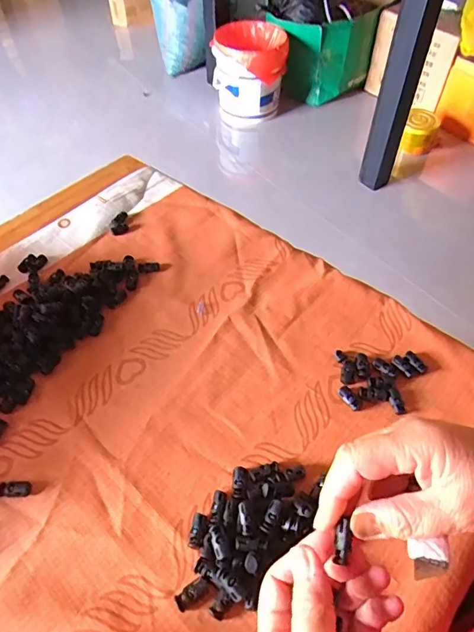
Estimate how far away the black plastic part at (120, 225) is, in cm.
65.1
